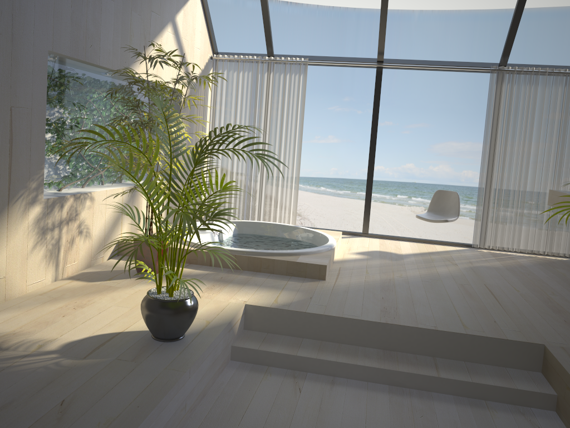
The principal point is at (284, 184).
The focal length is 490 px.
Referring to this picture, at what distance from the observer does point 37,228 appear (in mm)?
3224

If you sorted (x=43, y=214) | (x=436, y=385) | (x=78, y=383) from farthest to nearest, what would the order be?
(x=43, y=214) → (x=436, y=385) → (x=78, y=383)

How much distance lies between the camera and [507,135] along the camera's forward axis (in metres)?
5.55

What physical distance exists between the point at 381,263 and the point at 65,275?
9.00 ft

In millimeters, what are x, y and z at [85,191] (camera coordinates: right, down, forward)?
(-1542, 54, 3808)

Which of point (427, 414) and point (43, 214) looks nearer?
point (427, 414)

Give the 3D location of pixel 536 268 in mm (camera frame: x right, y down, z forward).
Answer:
(2529, 847, 4948)

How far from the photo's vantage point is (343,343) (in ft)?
10.3

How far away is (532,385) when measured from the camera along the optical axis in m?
2.74

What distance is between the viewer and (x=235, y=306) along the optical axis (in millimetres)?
3179

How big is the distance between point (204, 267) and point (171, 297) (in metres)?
1.54

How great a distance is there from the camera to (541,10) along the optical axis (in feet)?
47.1

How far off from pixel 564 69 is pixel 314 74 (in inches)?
432

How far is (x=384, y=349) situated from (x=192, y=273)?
1.60 m

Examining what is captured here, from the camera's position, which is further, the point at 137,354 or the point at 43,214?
the point at 43,214

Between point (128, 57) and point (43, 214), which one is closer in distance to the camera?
point (43, 214)

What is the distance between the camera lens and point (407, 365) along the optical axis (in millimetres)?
2882

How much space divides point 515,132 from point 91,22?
4481mm

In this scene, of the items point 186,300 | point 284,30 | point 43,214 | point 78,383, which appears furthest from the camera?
point 284,30

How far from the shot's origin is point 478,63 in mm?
5691

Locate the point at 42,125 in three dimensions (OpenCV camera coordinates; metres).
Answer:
(-1.57, -0.38, 3.19)

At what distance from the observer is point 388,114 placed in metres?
15.9

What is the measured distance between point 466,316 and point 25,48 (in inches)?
130
